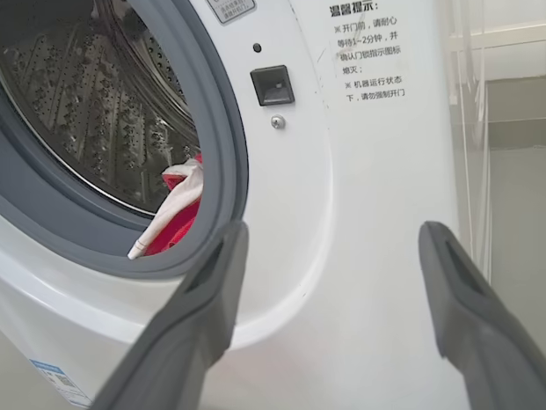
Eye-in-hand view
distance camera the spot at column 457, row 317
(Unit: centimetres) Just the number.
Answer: 7.1
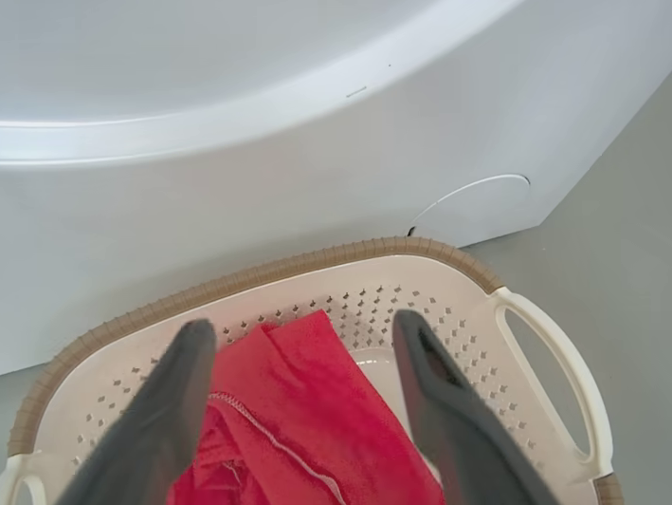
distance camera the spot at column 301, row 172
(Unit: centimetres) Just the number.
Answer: 24.6
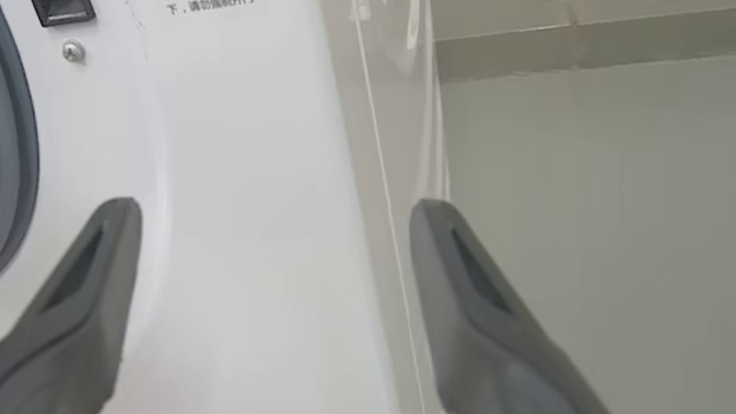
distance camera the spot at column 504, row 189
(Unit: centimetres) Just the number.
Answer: 77.5
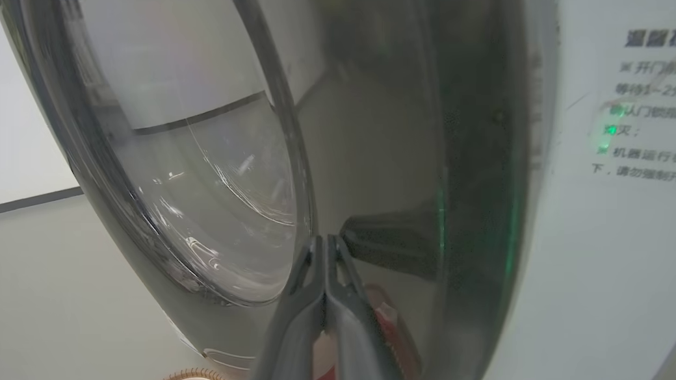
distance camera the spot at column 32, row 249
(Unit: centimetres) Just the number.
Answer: 95.9
